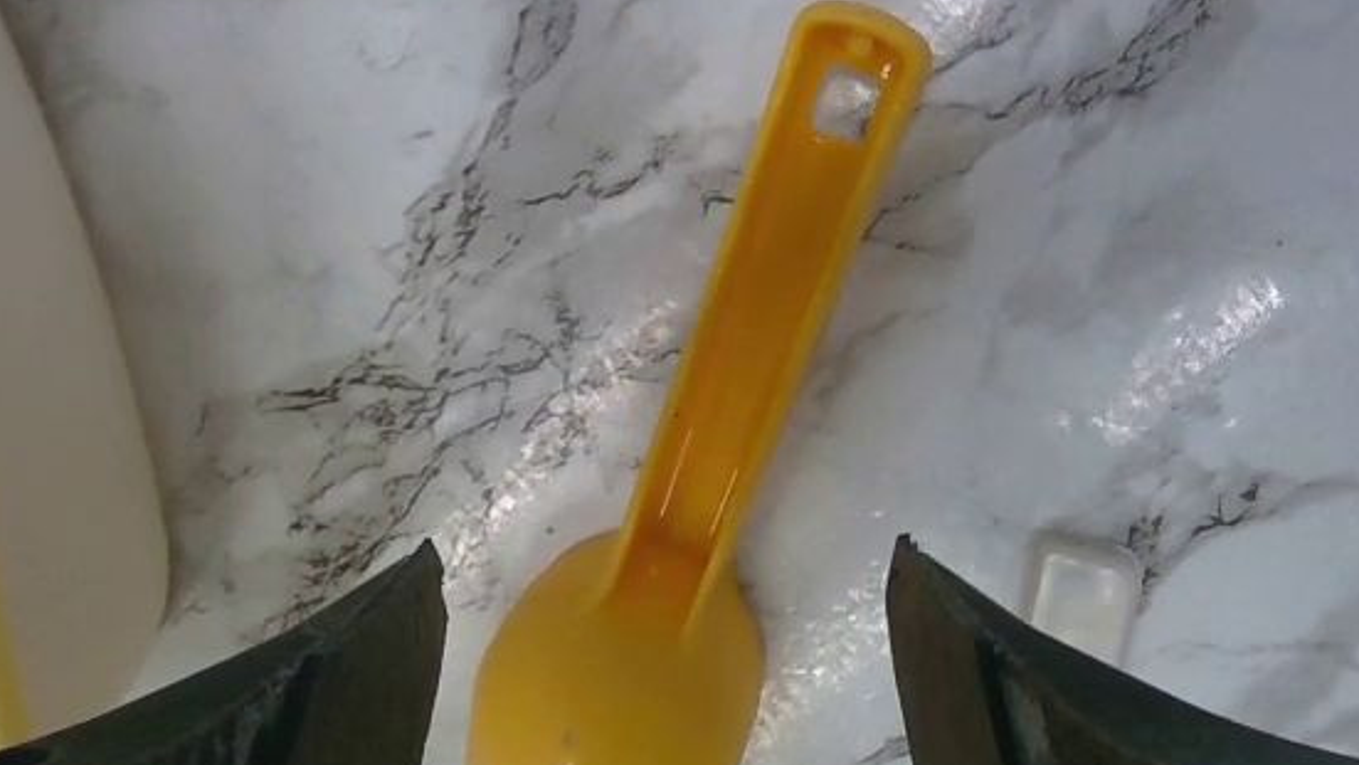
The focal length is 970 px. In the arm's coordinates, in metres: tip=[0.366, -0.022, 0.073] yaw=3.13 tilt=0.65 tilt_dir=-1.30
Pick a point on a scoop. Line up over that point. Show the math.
Scoop: at (617, 687)
Where the gripper would land: (719, 498)
Offset right in the picture ~ -0.016 m
Offset up in the picture ~ -0.031 m
Picture right, in the arm's axes = (cos(yaw), sin(yaw)) = (cos(3.13), sin(3.13)) = (-1.000, 0.012)
Picture up, in the arm's axes = (-sin(yaw), cos(yaw)) = (-0.012, -1.000)
Move = offset right * picture right + offset up * picture up = -0.016 * (-1.000, 0.012) + (-0.031) * (-0.012, -1.000) = (0.016, 0.031) m
Target = tip + move = (0.366, -0.022) + (0.016, 0.031) = (0.382, 0.009) m
Distance to move = sqrt(0.016**2 + 0.031**2) = 0.035 m
Lined up to begin with (within 0.02 m)? 0.035 >= 0.02, so no
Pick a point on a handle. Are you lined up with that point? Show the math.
Handle: at (810, 188)
Where the gripper would land: (719, 498)
Offset right in the picture ~ 0.016 m
Offset up in the picture ~ 0.059 m
Picture right, in the arm's axes = (cos(yaw), sin(yaw)) = (cos(3.13), sin(3.13)) = (-1.000, 0.012)
Picture up, in the arm's axes = (-sin(yaw), cos(yaw)) = (-0.012, -1.000)
Move = offset right * picture right + offset up * picture up = 0.016 * (-1.000, 0.012) + 0.059 * (-0.012, -1.000) = (-0.017, -0.059) m
Target = tip + move = (0.366, -0.022) + (-0.017, -0.059) = (0.349, -0.081) m
Distance to move = sqrt((-0.017)**2 + (-0.059)**2) = 0.061 m
Lined up (within 0.02 m)? 0.061 >= 0.02, so no
